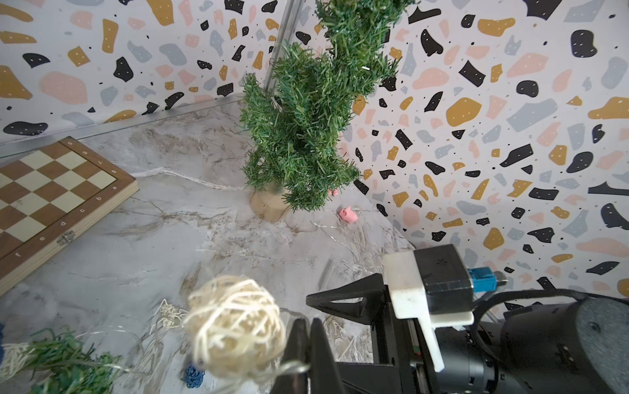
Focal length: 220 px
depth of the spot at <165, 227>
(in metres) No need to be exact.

0.39 metres.

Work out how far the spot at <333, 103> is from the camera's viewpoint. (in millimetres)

289 millimetres.

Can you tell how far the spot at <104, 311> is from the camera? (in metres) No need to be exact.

0.30 metres.

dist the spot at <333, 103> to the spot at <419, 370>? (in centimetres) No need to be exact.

27 centimetres.

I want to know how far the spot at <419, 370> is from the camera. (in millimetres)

153 millimetres.

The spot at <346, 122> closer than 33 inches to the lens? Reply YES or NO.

YES.

